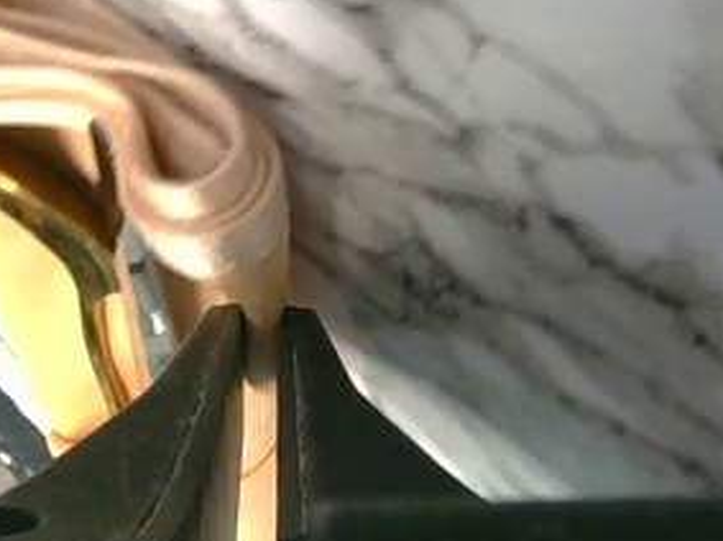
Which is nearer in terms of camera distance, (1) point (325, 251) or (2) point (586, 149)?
(2) point (586, 149)

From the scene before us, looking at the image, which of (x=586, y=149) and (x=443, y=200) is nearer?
(x=586, y=149)

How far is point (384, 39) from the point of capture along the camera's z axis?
0.334 feet

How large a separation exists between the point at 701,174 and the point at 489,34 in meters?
0.022

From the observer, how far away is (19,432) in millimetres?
436

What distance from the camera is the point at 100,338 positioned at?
0.204 meters

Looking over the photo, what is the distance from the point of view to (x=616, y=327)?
4.15 inches

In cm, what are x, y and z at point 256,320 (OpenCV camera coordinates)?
(-1.5, 0.7, 14.1)

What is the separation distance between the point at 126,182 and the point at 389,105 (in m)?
0.039

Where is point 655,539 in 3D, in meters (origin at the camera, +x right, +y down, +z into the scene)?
(0.010, 0.009, 0.034)

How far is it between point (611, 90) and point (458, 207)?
0.029 metres

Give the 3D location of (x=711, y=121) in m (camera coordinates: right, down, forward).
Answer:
(0.028, -0.012, 0.080)

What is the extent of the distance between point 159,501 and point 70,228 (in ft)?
0.322

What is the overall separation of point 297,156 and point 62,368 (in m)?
0.120

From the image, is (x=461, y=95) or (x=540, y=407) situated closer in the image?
(x=461, y=95)

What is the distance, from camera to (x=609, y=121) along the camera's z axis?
0.088m

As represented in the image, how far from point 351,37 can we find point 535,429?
0.056m

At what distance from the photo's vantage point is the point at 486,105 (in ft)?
0.320

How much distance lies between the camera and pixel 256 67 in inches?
4.79

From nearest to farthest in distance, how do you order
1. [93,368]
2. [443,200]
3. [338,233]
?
[443,200], [338,233], [93,368]

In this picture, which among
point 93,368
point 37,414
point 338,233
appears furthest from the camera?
point 37,414

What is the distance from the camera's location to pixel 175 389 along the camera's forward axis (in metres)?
0.110

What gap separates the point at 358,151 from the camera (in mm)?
118
